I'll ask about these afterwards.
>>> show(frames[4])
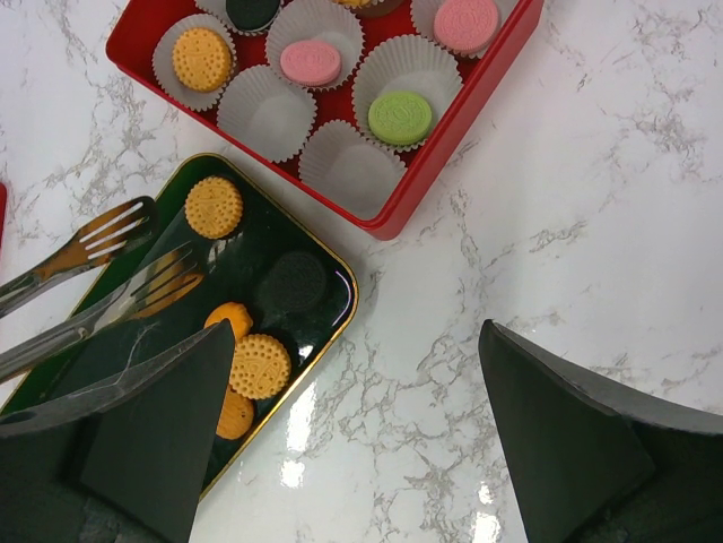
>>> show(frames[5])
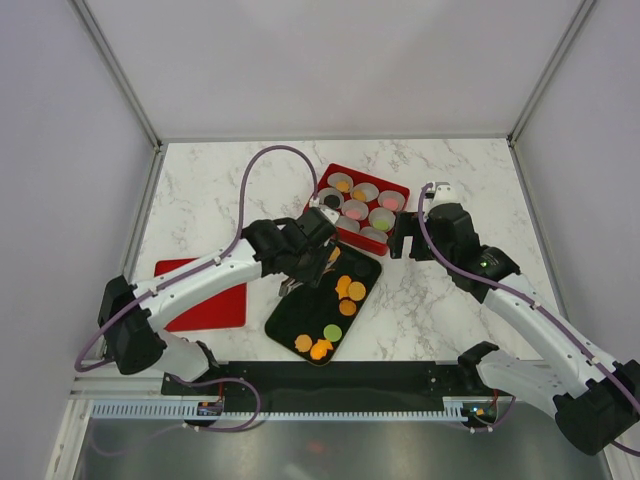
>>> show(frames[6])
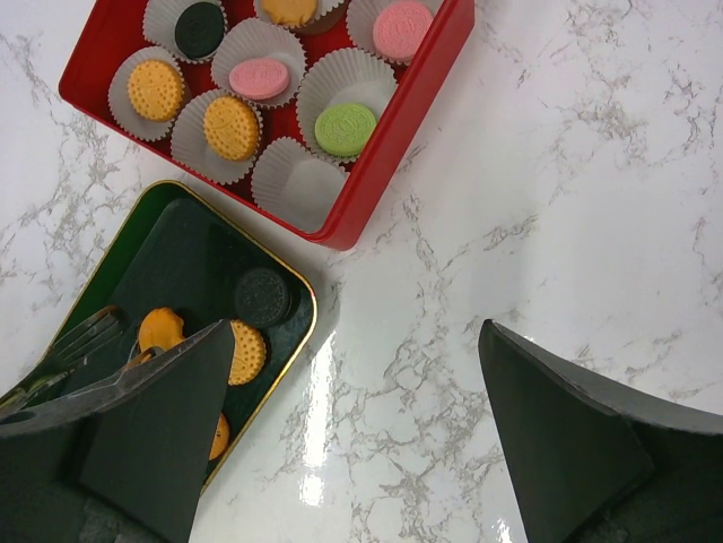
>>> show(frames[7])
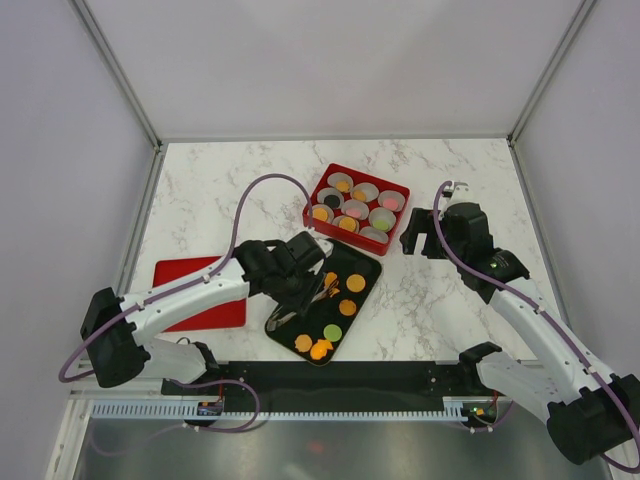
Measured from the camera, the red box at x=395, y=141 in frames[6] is 28.9 cm away.
